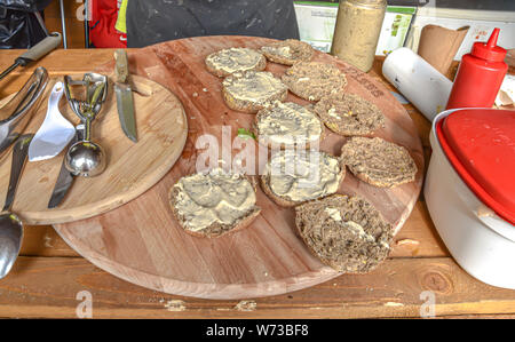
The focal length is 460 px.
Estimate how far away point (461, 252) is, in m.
0.56
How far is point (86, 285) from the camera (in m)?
0.54
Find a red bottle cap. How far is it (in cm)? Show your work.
Location: (489, 49)
Edge pixels: (472, 50), (505, 49)
Apparent span = sqrt((505 - 472)^2 + (50 - 49)^2) = 33 px
Real span: about 4.6 cm
Depth = focal length * real span / apparent span = 460 * 4.6 / 33 = 64.1 cm
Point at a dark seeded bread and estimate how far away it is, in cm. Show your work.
Location: (345, 232)
Edge pixels: (295, 211), (388, 252)
Apparent span = sqrt((388 - 295)^2 + (252 - 211)^2) = 102 px
Real span: about 12.6 cm
Depth = focal length * real span / apparent span = 460 * 12.6 / 102 = 56.8 cm
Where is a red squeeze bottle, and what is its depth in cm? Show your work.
Location: (480, 76)
Edge pixels: (462, 106), (499, 30)
Apparent span = sqrt((499 - 462)^2 + (106 - 30)^2) = 85 px
Real span: about 12.1 cm
Depth = focal length * real span / apparent span = 460 * 12.1 / 85 = 65.5 cm
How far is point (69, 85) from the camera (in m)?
0.73
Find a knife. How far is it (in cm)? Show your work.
Location: (125, 95)
Edge pixels: (118, 49), (133, 141)
Apparent span = sqrt((133 - 118)^2 + (141 - 49)^2) = 93 px
Real span: about 14.7 cm
Depth = focal length * real span / apparent span = 460 * 14.7 / 93 = 72.7 cm
